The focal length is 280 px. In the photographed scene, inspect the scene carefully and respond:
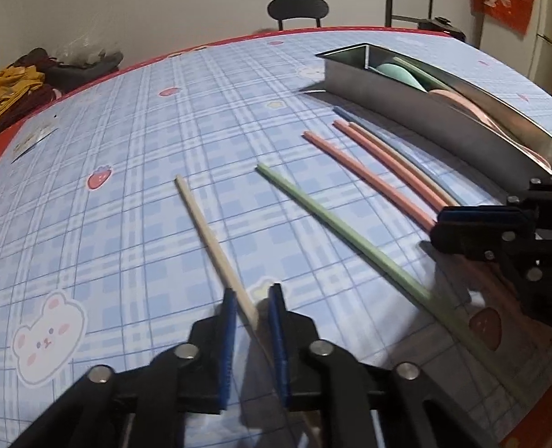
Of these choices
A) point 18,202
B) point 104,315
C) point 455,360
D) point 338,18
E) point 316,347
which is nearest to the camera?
point 316,347

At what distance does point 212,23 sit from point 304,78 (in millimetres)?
1011

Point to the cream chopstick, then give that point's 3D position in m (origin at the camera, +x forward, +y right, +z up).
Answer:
(207,228), at (0.161, -0.040, -0.002)

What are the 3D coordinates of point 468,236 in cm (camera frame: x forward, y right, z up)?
(11.9, 9.9, -0.6)

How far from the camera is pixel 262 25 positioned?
1048 millimetres

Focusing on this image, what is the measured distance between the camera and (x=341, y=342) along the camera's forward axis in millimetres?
116

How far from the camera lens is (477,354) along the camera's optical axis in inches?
4.01

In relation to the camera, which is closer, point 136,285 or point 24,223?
point 136,285

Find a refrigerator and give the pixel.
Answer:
[550, 40]

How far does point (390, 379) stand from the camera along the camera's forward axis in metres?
0.07

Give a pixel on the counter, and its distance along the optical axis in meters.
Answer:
[115,141], 0.239 meters

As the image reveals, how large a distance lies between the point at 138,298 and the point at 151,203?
71mm

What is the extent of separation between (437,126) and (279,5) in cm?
104.2

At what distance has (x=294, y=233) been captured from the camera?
0.511 feet

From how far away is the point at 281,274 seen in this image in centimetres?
14.0

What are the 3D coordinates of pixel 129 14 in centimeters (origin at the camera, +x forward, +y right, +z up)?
(79.3, -57.2, 86.4)

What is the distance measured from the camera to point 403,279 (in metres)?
0.13

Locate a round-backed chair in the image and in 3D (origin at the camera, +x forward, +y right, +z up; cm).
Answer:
(298, 8), at (88.0, 11.1, 85.6)

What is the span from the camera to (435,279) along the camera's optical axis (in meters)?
0.13

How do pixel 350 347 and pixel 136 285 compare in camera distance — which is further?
pixel 136 285

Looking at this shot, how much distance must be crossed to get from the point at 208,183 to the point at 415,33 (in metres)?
0.67
